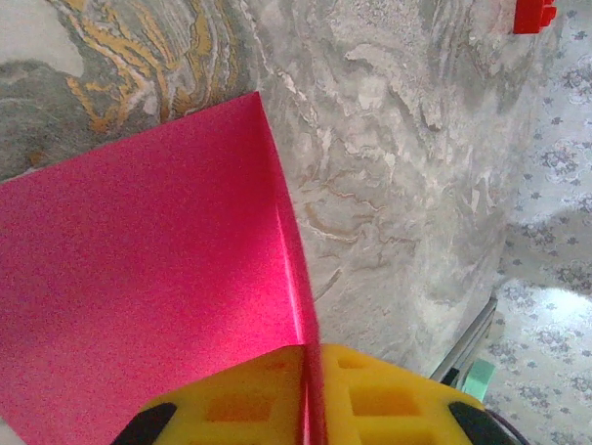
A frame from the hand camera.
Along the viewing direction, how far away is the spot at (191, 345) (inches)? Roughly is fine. 5 inches or so.
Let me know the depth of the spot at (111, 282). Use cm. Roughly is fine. That's 10 centimeters.
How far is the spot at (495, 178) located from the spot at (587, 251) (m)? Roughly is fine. It comes to 0.29 meters.
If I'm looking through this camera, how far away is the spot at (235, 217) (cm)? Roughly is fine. 12 centimeters or so.
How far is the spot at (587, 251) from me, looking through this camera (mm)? It's about 563 millimeters away.
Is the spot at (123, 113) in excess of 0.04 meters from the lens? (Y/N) Y
